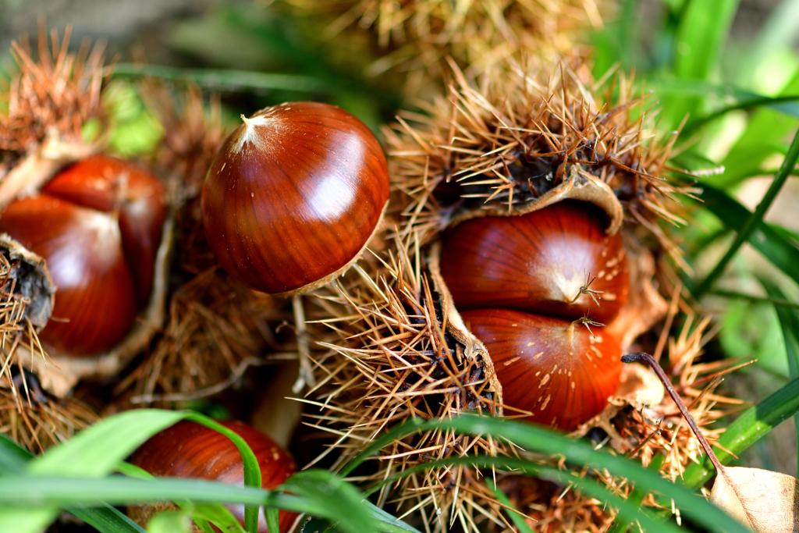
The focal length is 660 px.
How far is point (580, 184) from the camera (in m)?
0.102
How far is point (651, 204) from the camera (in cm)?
10.9
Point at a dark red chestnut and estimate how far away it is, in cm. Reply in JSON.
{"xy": [293, 196], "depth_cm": 9.4}
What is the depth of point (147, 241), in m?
0.120
